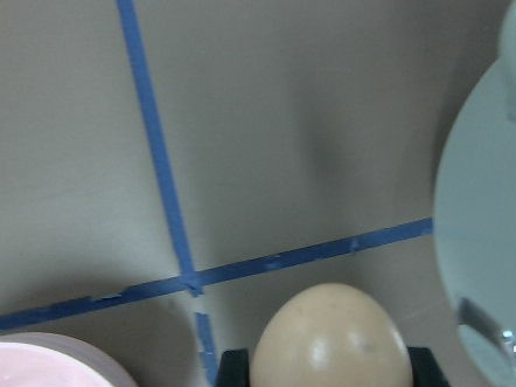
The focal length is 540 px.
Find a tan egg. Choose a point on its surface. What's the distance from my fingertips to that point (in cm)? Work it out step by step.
Where the fingertips would meet: at (325, 383), depth: about 16.0 cm
Tan egg: at (330, 373), depth: about 13.0 cm
Forward = object depth - fingertip depth = 13.0 - 16.0 = -3.0 cm
Right of the fingertips: about -0.1 cm
Down from the fingertips: about -1.3 cm
Total distance = sqrt(forward^2 + right^2 + down^2) = sqrt((-3.0)^2 + (-0.1)^2 + (-1.3)^2) = 3.3 cm
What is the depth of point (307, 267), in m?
0.341
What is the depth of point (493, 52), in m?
0.333
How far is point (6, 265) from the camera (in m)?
0.334
